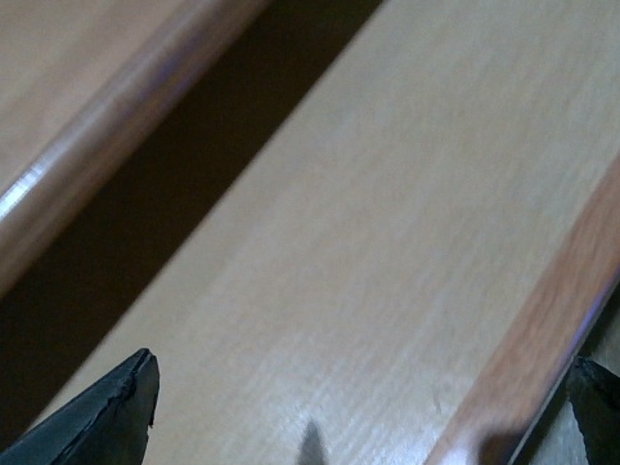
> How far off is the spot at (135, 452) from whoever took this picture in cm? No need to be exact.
About 9 cm
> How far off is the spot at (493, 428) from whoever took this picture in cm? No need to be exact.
About 15 cm
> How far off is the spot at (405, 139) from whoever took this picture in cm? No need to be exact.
About 24 cm
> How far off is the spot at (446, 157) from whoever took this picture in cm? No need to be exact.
About 23 cm
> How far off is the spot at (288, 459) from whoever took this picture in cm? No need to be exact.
About 18 cm
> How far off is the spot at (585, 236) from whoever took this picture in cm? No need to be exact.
About 17 cm
